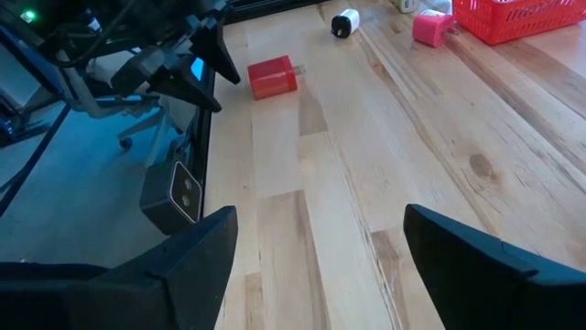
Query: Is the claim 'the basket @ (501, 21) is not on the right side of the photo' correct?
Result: no
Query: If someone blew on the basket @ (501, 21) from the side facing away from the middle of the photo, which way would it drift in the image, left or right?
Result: left
